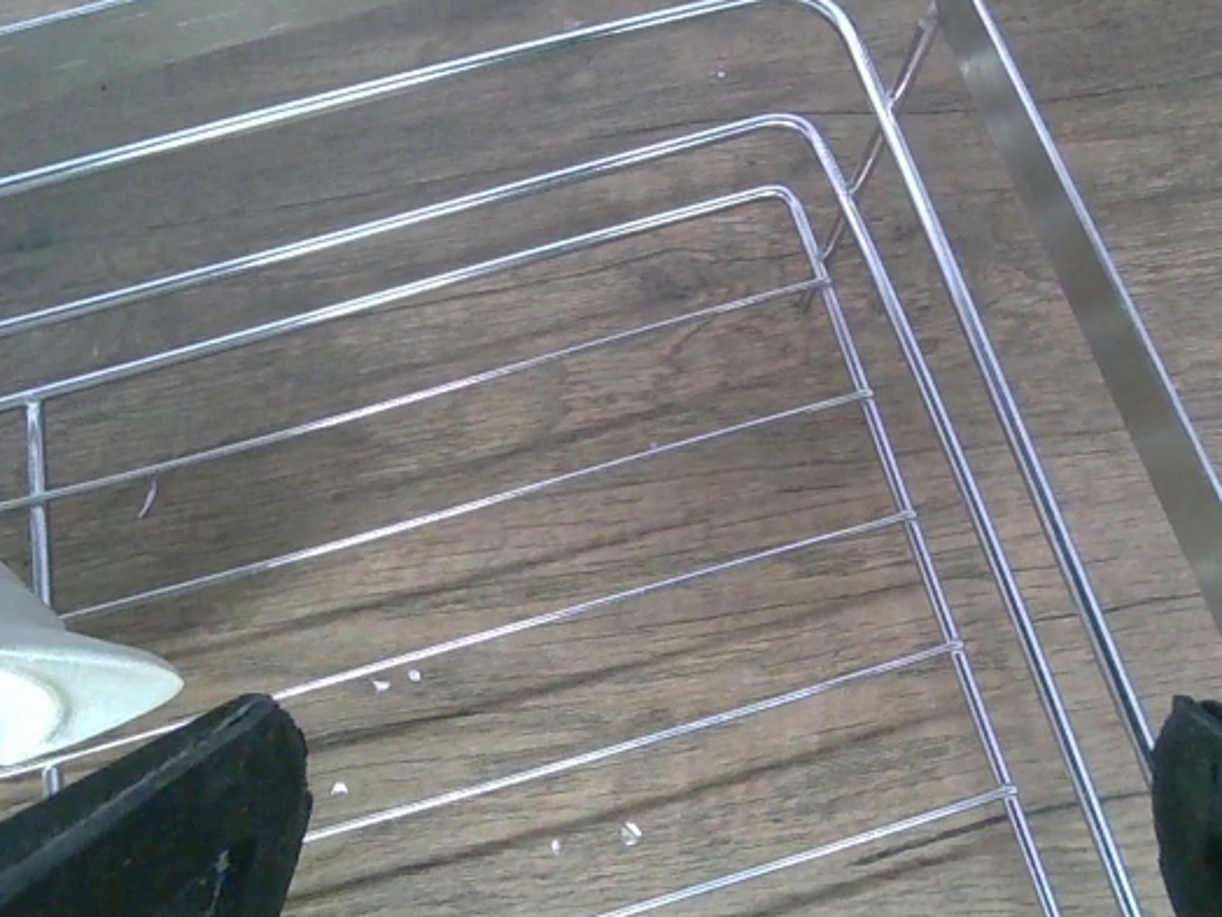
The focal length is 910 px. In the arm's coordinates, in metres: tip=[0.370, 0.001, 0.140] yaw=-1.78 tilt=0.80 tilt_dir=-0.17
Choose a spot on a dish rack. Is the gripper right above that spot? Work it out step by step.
Dish rack: at (420, 323)
Going straight down, the gripper lands at: (748, 763)
Offset right in the image ≈ -0.089 m
Offset up in the image ≈ 0.113 m
Image right, in the arm's axes = (cos(yaw), sin(yaw)) = (cos(-1.78), sin(-1.78)) = (-0.208, -0.978)
Image up, in the arm's axes = (-sin(yaw), cos(yaw)) = (0.978, -0.208)
Move = offset right × image right + offset up × image up = -0.089 × (-0.208, -0.978) + 0.113 × (0.978, -0.208) = (0.129, 0.064) m
New position = tip + move = (0.370, 0.001) + (0.129, 0.064) = (0.499, 0.065) m
Distance to move = √(0.129² + 0.064²) = 0.144 m
Lined up (within 0.02 m)? 0.144 ≥ 0.02, so no
